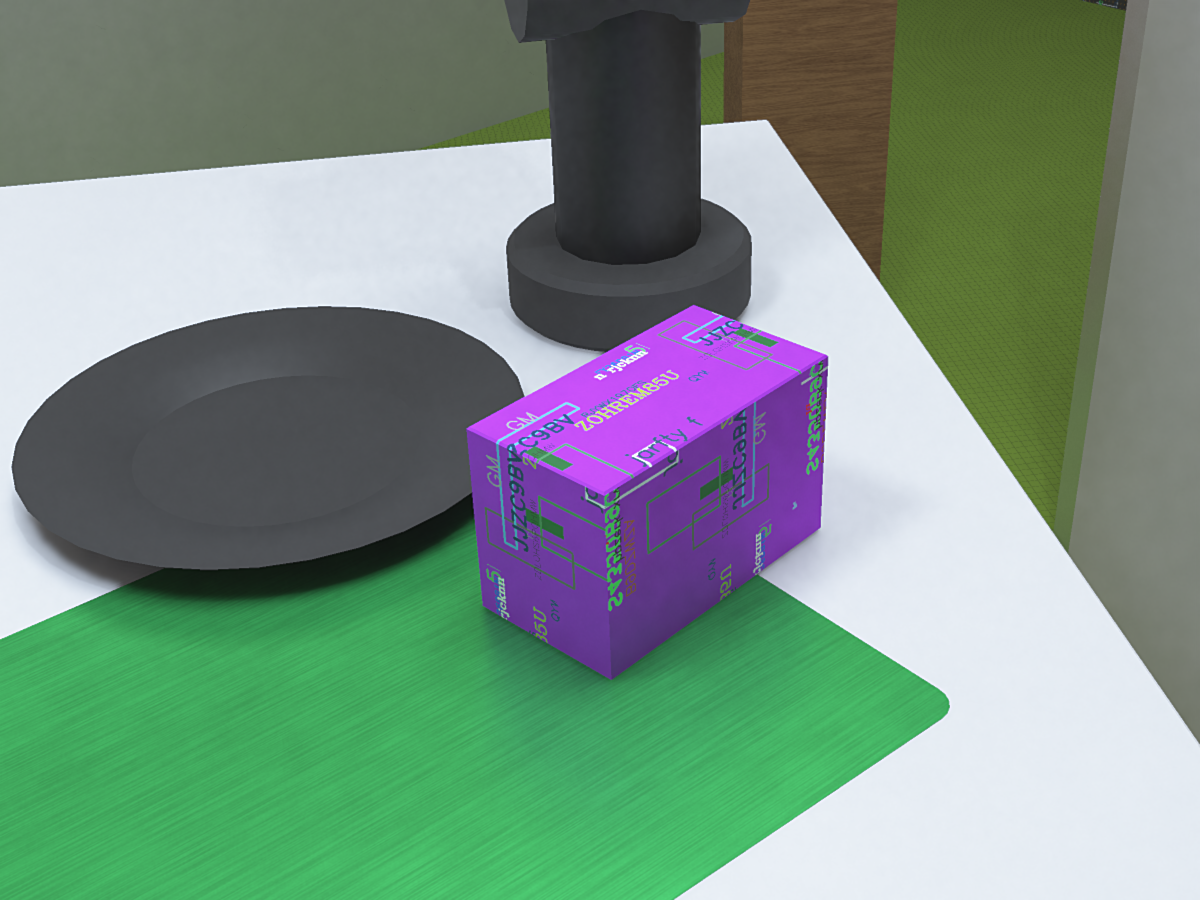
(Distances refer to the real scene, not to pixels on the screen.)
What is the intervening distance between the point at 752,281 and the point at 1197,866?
0.408 metres

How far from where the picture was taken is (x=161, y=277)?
0.834 metres

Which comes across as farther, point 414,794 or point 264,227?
point 264,227

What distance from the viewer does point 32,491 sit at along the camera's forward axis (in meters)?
0.632

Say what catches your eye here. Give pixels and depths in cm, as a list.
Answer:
- plate (261,437): 68.4 cm

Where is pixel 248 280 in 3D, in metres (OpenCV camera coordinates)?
(-0.181, -0.088, 0.827)

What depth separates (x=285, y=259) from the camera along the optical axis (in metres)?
0.848

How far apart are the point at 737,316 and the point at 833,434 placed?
0.108 metres

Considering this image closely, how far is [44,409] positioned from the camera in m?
0.686

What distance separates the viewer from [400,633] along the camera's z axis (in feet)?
1.879

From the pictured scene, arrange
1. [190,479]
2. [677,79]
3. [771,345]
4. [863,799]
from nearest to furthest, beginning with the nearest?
[863,799] → [771,345] → [190,479] → [677,79]

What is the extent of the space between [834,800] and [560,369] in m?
0.295

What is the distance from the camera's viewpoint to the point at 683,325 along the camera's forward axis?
60.1 centimetres

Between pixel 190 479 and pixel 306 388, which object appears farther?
pixel 306 388

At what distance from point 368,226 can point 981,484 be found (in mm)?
392

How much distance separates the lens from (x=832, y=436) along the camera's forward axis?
2.223 ft

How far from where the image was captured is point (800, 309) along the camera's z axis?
2.553ft

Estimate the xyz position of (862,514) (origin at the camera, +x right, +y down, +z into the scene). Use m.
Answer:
(0.103, 0.025, 0.628)
